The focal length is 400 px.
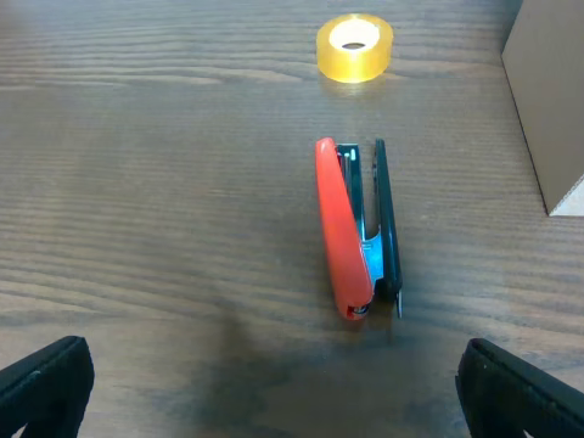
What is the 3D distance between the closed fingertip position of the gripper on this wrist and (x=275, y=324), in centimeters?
10.0

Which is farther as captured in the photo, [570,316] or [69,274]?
[69,274]

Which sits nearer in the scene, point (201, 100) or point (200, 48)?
point (201, 100)

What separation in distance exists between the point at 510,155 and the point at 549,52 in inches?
2.19

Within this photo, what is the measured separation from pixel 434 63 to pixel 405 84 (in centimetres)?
3.0

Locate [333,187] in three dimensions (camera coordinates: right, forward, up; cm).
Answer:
(2.1, 20.5, 1.6)

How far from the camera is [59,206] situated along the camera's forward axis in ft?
0.801

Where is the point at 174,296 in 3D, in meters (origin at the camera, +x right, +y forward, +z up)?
(-0.062, 0.205, -0.041)

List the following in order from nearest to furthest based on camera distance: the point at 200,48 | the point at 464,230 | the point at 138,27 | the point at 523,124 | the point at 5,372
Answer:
the point at 5,372
the point at 464,230
the point at 523,124
the point at 200,48
the point at 138,27

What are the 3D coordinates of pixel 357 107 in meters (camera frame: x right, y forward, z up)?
(0.043, 0.267, 0.075)

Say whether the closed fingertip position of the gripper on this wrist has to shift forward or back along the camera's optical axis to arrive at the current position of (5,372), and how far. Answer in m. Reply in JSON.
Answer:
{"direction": "back", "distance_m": 0.024}

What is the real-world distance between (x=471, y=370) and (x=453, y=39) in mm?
274

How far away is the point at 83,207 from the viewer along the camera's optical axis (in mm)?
242

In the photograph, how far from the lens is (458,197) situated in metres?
0.223

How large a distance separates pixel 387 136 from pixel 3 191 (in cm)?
25.7

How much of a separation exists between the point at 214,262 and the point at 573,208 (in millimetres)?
186

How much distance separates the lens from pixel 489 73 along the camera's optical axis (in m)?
0.274

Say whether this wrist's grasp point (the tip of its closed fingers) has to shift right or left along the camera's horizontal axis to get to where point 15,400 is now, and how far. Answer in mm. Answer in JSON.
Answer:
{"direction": "left", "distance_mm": 44}

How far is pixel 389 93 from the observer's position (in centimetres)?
27.2

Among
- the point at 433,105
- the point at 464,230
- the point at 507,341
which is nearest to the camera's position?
the point at 507,341

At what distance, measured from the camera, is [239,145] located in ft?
0.847

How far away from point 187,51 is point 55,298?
0.216 meters

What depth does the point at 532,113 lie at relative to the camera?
0.756 ft

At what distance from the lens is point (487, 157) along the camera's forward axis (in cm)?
23.6

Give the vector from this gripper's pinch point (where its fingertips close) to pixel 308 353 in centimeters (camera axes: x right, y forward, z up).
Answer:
(1.3, 9.0, -2.9)

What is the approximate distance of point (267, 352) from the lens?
187mm
